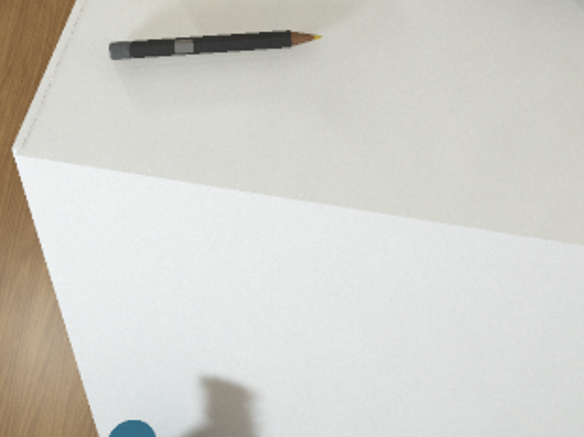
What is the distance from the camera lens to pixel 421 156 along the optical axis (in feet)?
2.07

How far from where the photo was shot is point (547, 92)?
66.0 cm

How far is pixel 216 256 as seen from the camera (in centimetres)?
67.2

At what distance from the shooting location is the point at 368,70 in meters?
0.67

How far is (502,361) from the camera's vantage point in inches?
27.68
